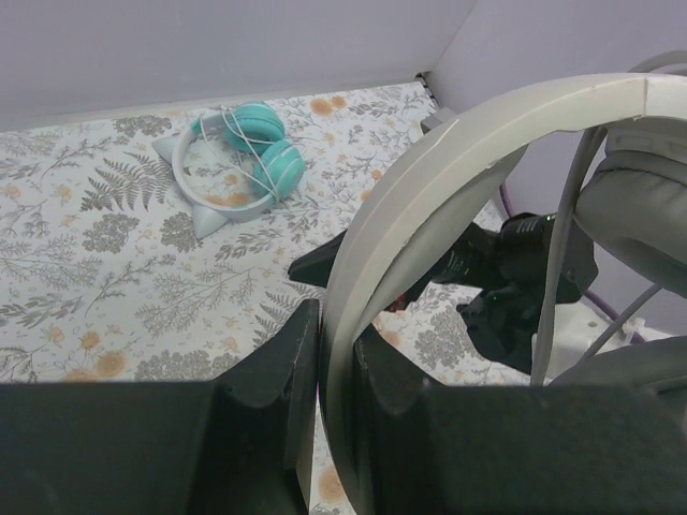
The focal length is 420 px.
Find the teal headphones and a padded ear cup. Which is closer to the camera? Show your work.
Teal headphones: pixel (253, 129), depth ≈ 61.3 cm
Padded ear cup: pixel (630, 208), depth ≈ 13.2 cm
Compare the depths: 13.2 < 61.3
Closer to the camera: padded ear cup
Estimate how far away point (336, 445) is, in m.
0.12
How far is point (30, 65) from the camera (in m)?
0.54
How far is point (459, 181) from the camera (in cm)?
10.0
